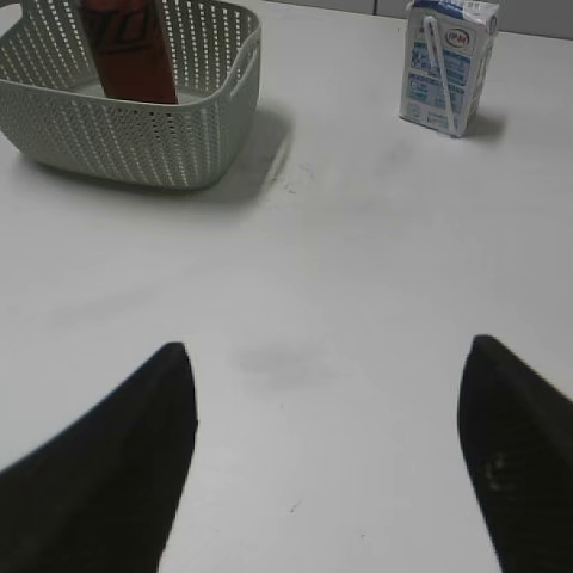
left or right for the cola
left

left or right for the basket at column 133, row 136
left

Along the approach axis, how far is the basket ahead of the jaws?
around 30.1 centimetres

Self-check: in my camera frame, up or down to aim at the cola?
up

How far does the TCP still need to travel forward to reach the level of the cola?
around 34.3 centimetres

